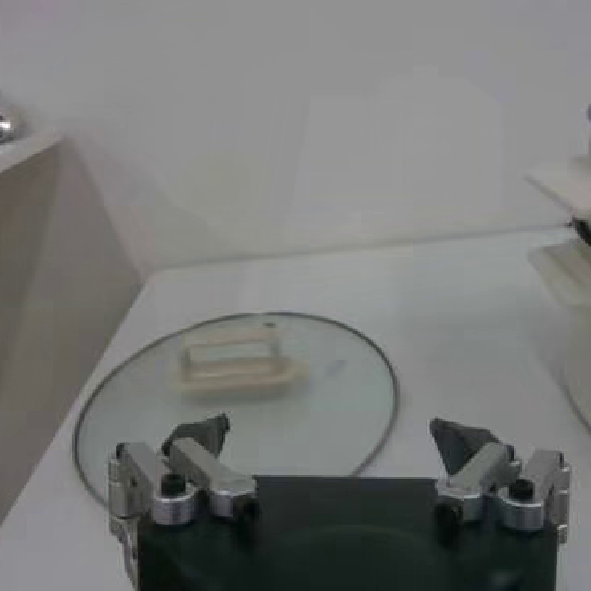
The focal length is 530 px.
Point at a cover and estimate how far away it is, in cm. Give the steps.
Pixel: (236, 402)
Edges: (75, 422), (396, 381)
Apparent size = √((396 - 75)² + (422 - 381)²) = 324 px
True size ≈ 28.4 cm
Depth = focal length × true size / apparent size = 530 × 28.4 / 324 = 46.5 cm
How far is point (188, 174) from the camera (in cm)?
67.8
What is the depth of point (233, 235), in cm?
72.0
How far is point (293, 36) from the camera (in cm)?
59.6
